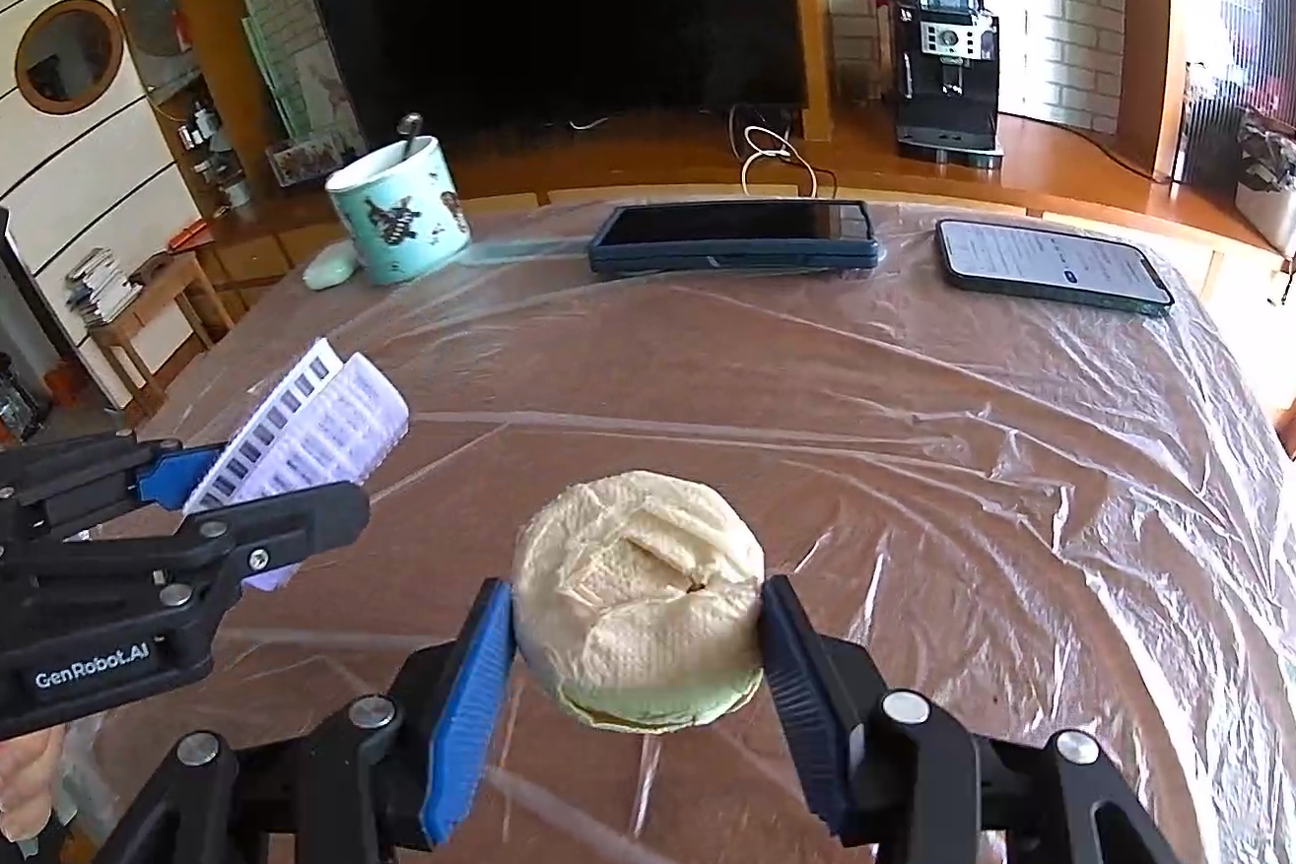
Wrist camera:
Query: Ignore everything else; how wide is the crumpled beige paper ball? Answer in a sentence.
Result: I'd put it at 4.8 cm.
Query: Camera-wise, the table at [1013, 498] or the crumpled beige paper ball, which is closer? Answer in a sentence.
Result: That's the crumpled beige paper ball.
Query: Please tell me the depth of the phone as seen from the camera. Tell me briefly.
Result: Somewhere near 26.5 cm.
